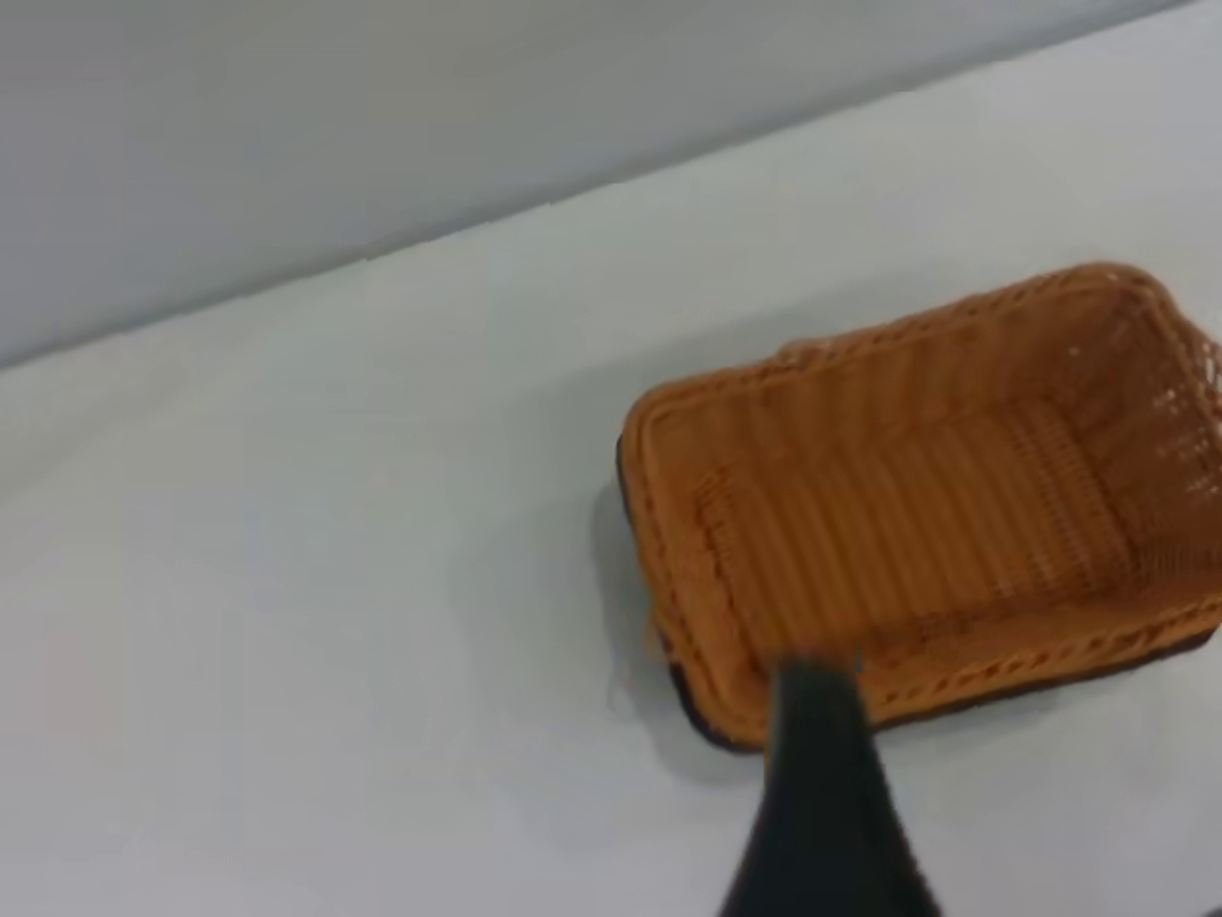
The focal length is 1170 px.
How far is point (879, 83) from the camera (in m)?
0.858
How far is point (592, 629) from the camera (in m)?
0.698
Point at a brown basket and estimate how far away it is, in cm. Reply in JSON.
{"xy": [917, 514], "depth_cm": 69.8}
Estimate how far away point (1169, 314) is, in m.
0.633
